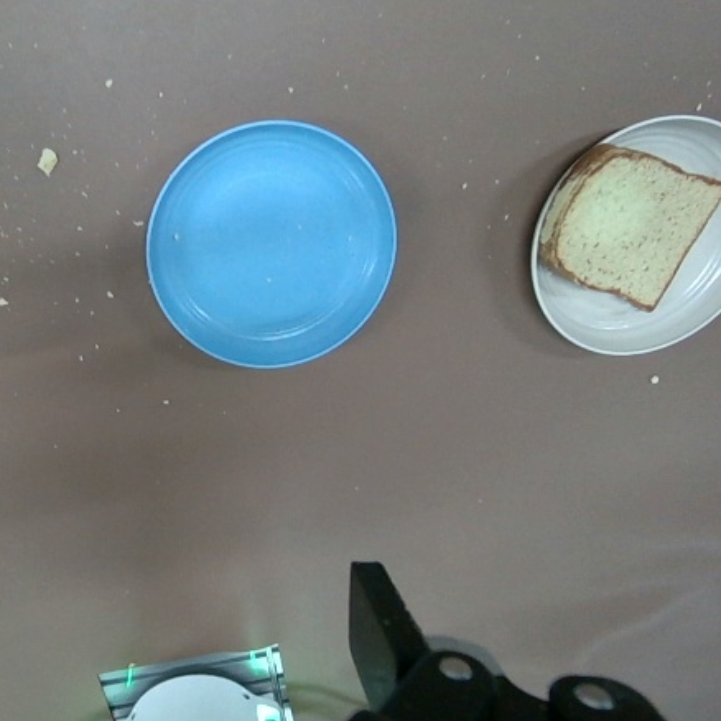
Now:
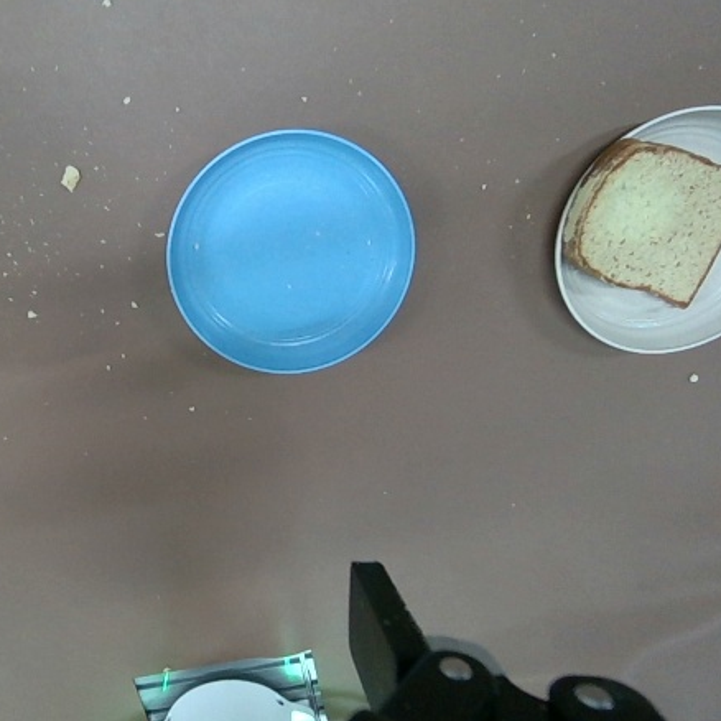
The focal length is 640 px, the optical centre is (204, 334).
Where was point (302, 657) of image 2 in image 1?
[268, 651]
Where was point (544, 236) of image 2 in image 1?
[521, 236]
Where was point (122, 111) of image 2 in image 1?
[104, 93]
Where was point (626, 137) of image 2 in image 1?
[604, 142]
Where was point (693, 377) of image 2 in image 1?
[654, 379]
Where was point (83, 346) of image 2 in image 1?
[55, 336]
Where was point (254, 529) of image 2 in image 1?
[225, 524]
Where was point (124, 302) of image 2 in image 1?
[100, 291]
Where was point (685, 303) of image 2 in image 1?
[651, 307]
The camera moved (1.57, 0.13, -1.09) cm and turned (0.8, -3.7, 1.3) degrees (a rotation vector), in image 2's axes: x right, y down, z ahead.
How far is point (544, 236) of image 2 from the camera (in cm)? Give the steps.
In image 1: (521, 236)
Lens distortion: small
With the camera's turn undone = (521, 236) rotated by (-0.8, 3.7, -1.3) degrees = (571, 234)
Disparity in x = 571 - 544 = 27 px
Pixels from centre = 571 - 204 = 367 px
Depth = (focal length * move right - pixels from centre * move ahead) / disparity = (640 * 1.57 - 367 * (-1.09)) / 27 = (1004.8 - (-400.03)) / 27 = 1404.83 / 27 = 52.0 cm
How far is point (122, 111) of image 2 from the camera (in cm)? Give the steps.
In image 1: (104, 93)
Lens distortion: small
With the camera's turn undone = (104, 93) rotated by (-0.8, 3.7, -1.3) degrees = (141, 107)
Disparity in x = 141 - 122 = 19 px
Pixels from centre = 141 - 204 = -63 px
Depth = (focal length * move right - pixels from centre * move ahead) / disparity = (640 * 1.57 - (-63) * (-1.09)) / 19 = (1004.8 - 68.67) / 19 = 936.13 / 19 = 49.3 cm
